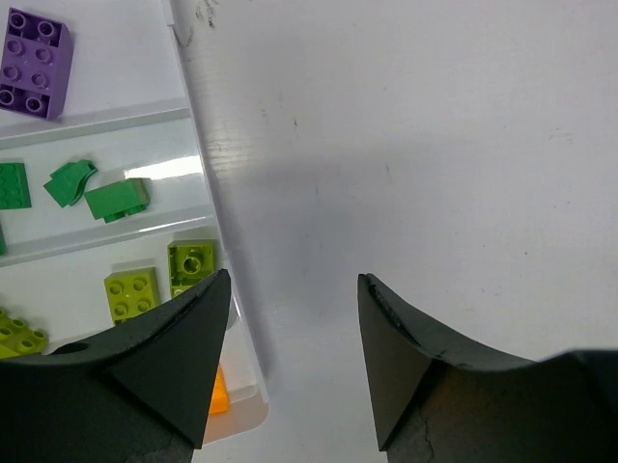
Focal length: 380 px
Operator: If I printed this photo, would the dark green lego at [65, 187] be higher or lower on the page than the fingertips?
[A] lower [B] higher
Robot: B
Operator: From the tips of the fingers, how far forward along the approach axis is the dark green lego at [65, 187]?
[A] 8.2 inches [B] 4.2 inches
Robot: B
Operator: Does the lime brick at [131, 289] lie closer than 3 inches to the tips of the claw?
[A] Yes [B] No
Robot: B
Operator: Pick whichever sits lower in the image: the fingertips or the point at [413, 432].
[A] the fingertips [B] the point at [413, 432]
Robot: B
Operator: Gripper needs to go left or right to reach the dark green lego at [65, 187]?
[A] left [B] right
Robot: A
